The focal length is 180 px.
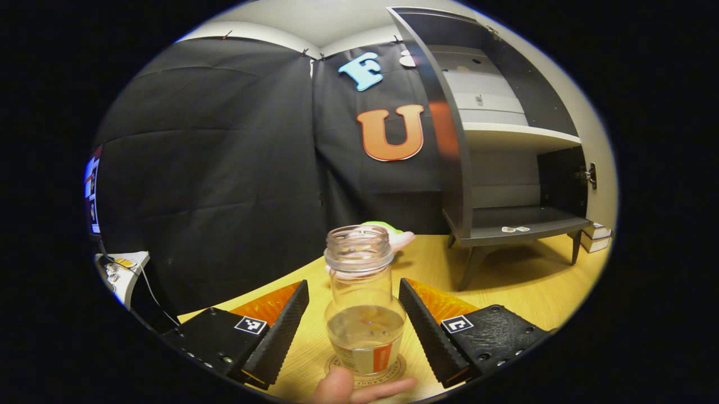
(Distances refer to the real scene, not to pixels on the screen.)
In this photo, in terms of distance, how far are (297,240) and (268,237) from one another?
5.57 inches

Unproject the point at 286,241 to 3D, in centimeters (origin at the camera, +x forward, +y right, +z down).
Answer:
(70.3, -31.0, 18.5)

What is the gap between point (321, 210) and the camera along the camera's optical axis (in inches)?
33.40

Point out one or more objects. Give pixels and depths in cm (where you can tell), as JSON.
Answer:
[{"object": "clear glass bottle", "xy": [364, 302]}, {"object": "round coaster", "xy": [394, 371]}, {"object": "grey cabinet", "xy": [505, 163], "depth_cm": 37.7}]

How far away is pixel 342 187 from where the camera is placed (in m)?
0.804

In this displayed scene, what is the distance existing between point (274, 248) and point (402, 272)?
52.6 cm

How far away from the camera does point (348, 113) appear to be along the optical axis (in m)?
0.767

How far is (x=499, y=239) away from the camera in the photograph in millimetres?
209

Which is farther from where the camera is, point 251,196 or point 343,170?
point 343,170

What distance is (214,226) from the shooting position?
476 millimetres

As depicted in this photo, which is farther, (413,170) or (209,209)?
(413,170)

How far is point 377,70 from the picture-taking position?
27.38 inches

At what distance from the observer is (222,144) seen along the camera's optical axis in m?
0.485

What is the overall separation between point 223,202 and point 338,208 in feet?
1.636

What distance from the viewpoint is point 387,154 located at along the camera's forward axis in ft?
2.306

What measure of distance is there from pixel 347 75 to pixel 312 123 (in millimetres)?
401

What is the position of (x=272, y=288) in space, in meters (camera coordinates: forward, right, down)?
(0.345, -0.207, 0.232)

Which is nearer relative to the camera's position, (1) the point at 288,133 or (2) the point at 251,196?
(2) the point at 251,196
